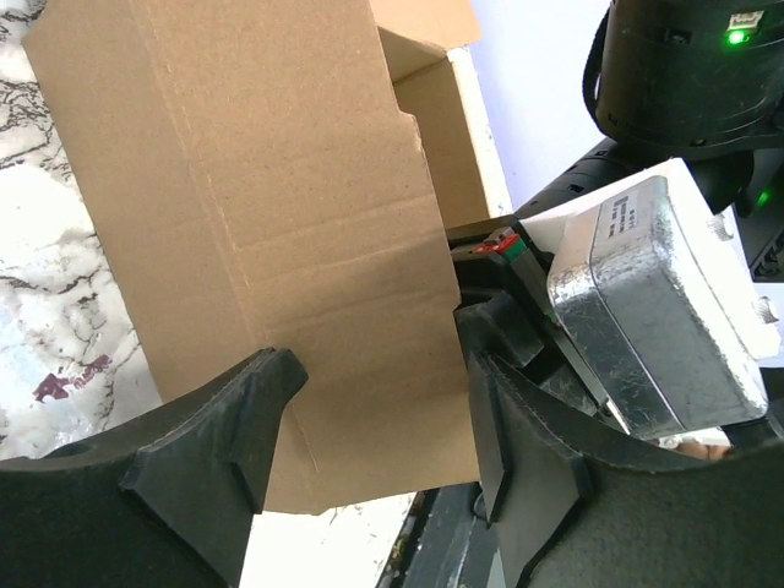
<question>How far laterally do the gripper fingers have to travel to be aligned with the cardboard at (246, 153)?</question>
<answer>Close to 0.036 m left.</answer>
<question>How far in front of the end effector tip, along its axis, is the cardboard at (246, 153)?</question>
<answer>The cardboard at (246, 153) is 0.040 m ahead.</answer>
